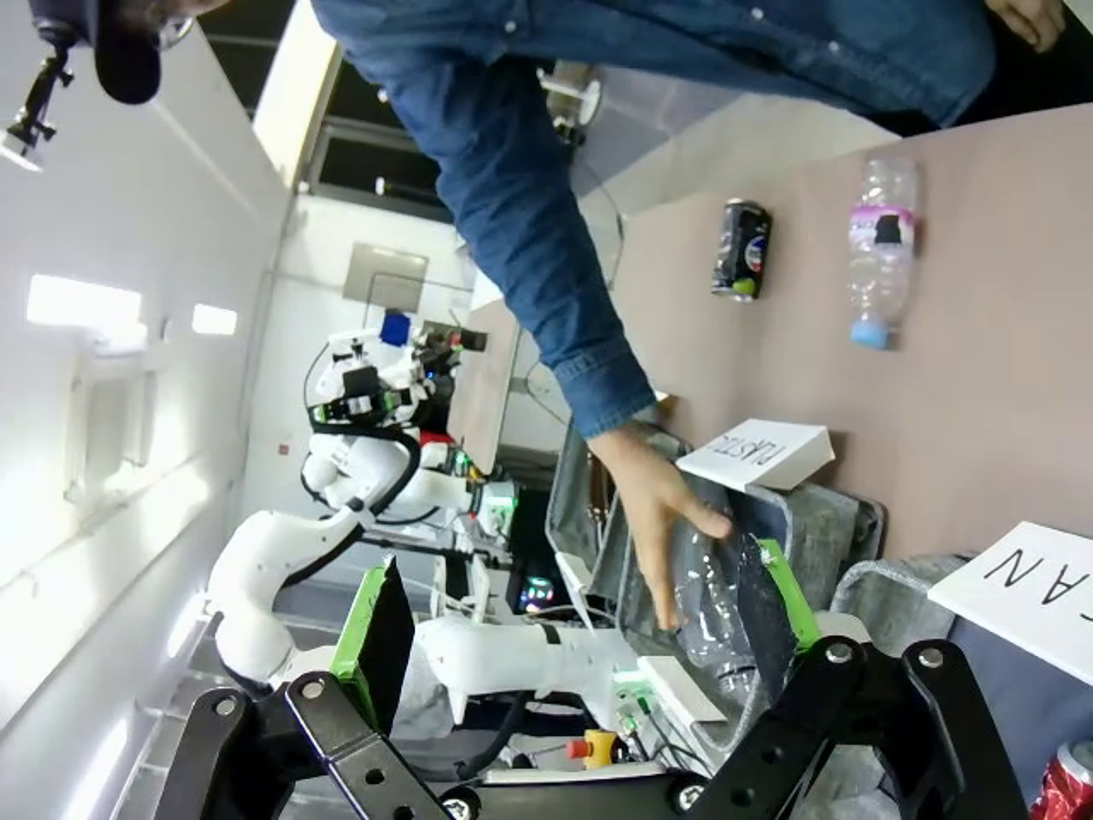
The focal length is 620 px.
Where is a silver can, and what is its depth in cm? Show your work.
Pixel: (742, 246)
Edge pixels: (721, 246), (767, 255)
Span in the image = √((767 − 721)² + (255 − 246)²) = 47 px
True span ≈ 5.3 cm
Distance from the camera = focal length × true span ÷ span in the image = 620 × 5.3 ÷ 47 = 69.9 cm
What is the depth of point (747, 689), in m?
0.53
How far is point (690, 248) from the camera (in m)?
0.86
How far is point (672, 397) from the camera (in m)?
0.84
